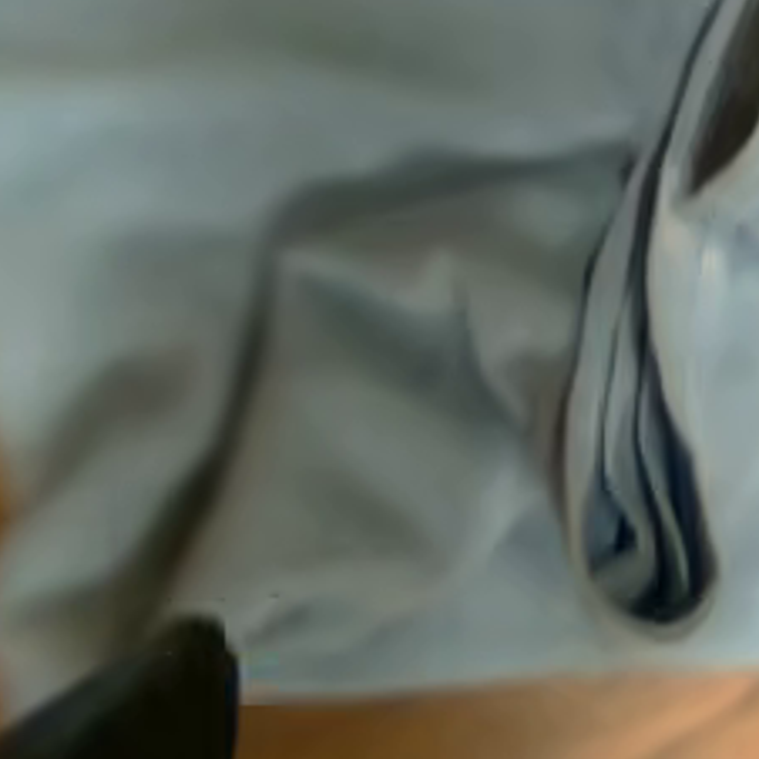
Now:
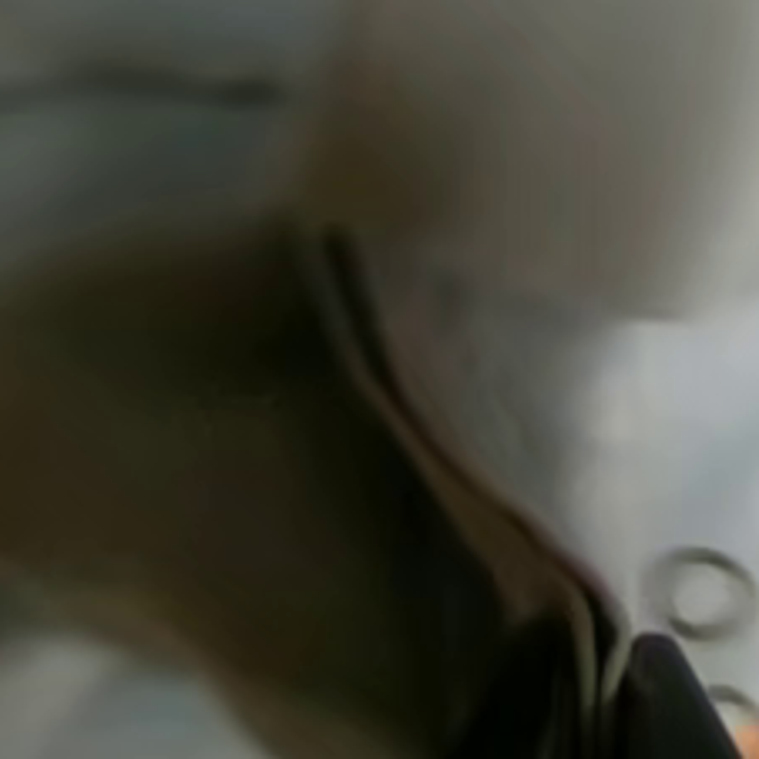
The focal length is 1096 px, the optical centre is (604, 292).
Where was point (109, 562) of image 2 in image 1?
[512, 461]
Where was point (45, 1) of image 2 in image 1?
[524, 95]
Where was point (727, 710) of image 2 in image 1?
out of view
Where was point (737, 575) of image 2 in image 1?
out of view
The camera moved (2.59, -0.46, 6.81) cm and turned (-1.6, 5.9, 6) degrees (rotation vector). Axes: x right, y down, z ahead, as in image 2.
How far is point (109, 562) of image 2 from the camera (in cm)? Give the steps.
Same point in image 1: (512, 461)
Lens distortion: small
With the camera's turn undone = (512, 461) rotated by (1.6, -5.9, -6) degrees = (415, 447)
Disparity in x = 415 - 109 = 306 px
Pixels from centre = 415 - 604 = -189 px
Depth = (focal length * move right - pixels from centre * move ahead) / disparity = (1096 * 2.59 - (-189) * 6.81) / 306 = (2838.64 - (-1287.09)) / 306 = 4125.73 / 306 = 13.5 cm
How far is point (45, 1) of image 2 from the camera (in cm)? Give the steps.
Same point in image 1: (524, 95)
Lens distortion: small
With the camera's turn undone = (524, 95) rotated by (1.6, -5.9, -6) degrees = (386, 76)
Disparity in x = 386 - 45 = 341 px
Pixels from centre = 386 - 604 = -218 px
Depth = (focal length * move right - pixels from centre * move ahead) / disparity = (1096 * 2.59 - (-218) * 6.81) / 341 = (2838.64 - (-1484.58)) / 341 = 4323.22 / 341 = 12.7 cm
